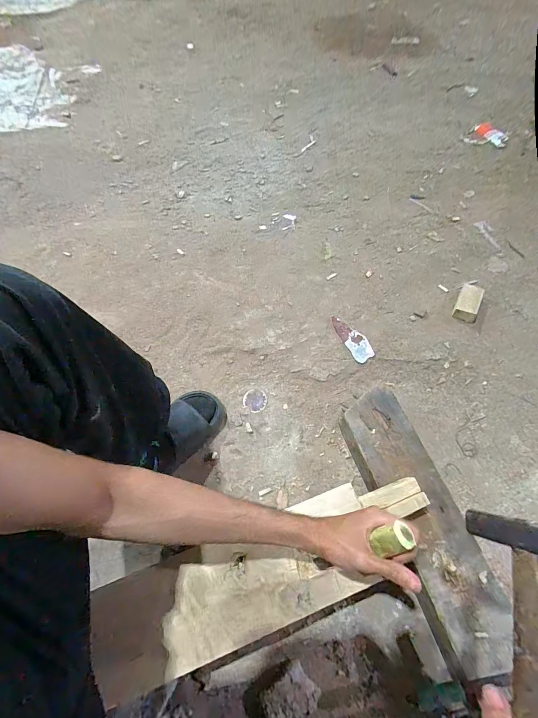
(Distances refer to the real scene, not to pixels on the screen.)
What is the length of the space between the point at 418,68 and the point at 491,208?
808mm

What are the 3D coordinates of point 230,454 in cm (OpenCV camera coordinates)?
(-8.2, 20.1, 66.8)

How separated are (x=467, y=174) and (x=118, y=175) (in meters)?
1.180

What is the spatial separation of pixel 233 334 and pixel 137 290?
0.298m

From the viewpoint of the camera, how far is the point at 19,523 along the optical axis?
268 mm

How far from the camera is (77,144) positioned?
124.4 centimetres

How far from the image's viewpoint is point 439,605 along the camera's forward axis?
488mm

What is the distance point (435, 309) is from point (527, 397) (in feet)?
0.908

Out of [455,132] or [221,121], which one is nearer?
[455,132]

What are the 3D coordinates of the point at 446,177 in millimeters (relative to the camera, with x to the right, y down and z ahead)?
(573, -584, 1021)

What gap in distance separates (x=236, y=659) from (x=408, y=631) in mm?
288

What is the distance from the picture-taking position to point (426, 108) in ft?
3.954

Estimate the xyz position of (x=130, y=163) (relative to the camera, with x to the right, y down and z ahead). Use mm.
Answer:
(-509, -718, 1163)

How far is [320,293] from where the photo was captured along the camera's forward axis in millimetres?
837

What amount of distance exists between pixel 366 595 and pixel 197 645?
0.961 ft

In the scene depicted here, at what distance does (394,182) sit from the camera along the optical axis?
1.022 m

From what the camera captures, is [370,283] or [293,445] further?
[370,283]

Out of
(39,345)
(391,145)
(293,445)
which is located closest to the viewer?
(39,345)

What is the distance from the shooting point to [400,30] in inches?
60.36

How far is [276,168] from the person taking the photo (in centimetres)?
113.5

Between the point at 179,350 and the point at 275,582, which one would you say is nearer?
the point at 275,582

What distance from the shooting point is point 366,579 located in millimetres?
453

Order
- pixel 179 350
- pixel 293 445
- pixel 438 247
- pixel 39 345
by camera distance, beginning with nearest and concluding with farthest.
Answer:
1. pixel 39 345
2. pixel 293 445
3. pixel 179 350
4. pixel 438 247
